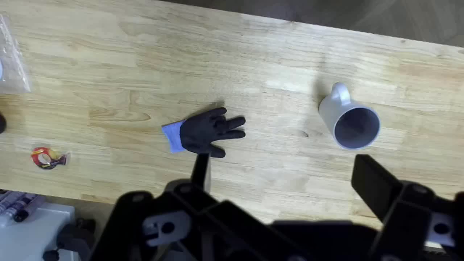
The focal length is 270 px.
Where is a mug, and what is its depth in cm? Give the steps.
Position in the image: (335, 109)
Edge pixels: (323, 98), (372, 141)
Apparent size = √((372 - 323)² + (141 - 98)²) = 65 px
Real size ≈ 13.2 cm
Depth = focal length · real size / apparent size = 270 · 13.2 / 65 = 54.8 cm
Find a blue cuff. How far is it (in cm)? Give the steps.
Position in the image: (174, 137)
Edge pixels: (172, 123), (180, 151)
Apparent size = √((180 - 172)² + (151 - 123)²) = 29 px
Real size ≈ 7.1 cm
Depth = focal length · real size / apparent size = 270 · 7.1 / 29 = 66.1 cm
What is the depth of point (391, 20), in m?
1.15
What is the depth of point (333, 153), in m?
0.64
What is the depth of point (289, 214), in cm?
71.8
